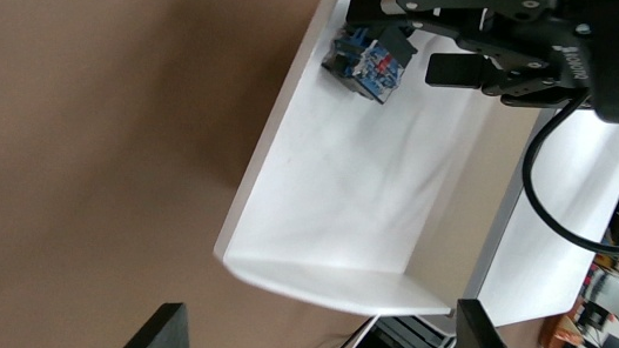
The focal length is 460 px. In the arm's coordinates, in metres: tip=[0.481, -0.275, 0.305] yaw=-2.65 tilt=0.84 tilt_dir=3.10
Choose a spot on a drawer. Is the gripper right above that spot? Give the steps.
Drawer: at (327, 240)
Going straight down, the gripper lands at: (70, 92)
Gap right in the image ≈ 0.097 m
Gap up in the image ≈ -0.093 m
Image right, in the arm's axes = (cos(yaw), sin(yaw)) = (cos(-2.65), sin(-2.65)) = (-0.882, -0.472)
Image up, in the arm's axes = (-sin(yaw), cos(yaw)) = (0.472, -0.882)
Move = gap right × image right + gap up × image up = 0.097 × (-0.882, -0.472) + (-0.093) × (0.472, -0.882) = (-0.129, 0.036) m
Target = tip + move = (0.481, -0.275) + (-0.129, 0.036) = (0.352, -0.239) m
Distance to move = √((-0.129)² + 0.036²) = 0.134 m
Lined up (within 0.02 m)? 0.134 ≥ 0.02, so no
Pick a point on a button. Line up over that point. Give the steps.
Button: at (367, 64)
Going straight down, the gripper lands at: (70, 92)
Gap right in the image ≈ 0.121 m
Gap up in the image ≈ 0.042 m
Image right, in the arm's axes = (cos(yaw), sin(yaw)) = (cos(-2.65), sin(-2.65)) = (-0.882, -0.472)
Image up, in the arm's axes = (-sin(yaw), cos(yaw)) = (0.472, -0.882)
Move = gap right × image right + gap up × image up = 0.121 × (-0.882, -0.472) + 0.042 × (0.472, -0.882) = (-0.087, -0.094) m
Target = tip + move = (0.481, -0.275) + (-0.087, -0.094) = (0.394, -0.369) m
Distance to move = √((-0.087)² + (-0.094)²) = 0.128 m
Lined up before the move (within 0.02 m)? 0.128 ≥ 0.02, so no
